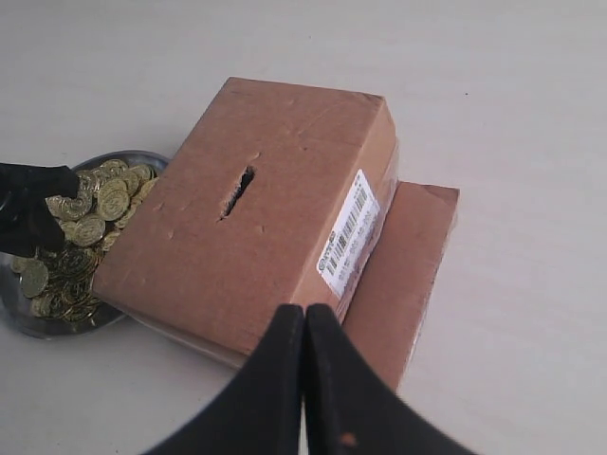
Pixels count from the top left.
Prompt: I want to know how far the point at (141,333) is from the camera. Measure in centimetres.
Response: 39.0

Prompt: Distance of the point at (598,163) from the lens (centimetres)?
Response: 37.2

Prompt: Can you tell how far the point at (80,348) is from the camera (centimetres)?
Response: 39.7

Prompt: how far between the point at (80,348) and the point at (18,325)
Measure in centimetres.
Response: 6.2

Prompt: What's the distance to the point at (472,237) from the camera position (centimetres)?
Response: 36.3

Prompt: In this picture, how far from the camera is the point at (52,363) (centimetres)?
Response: 39.5

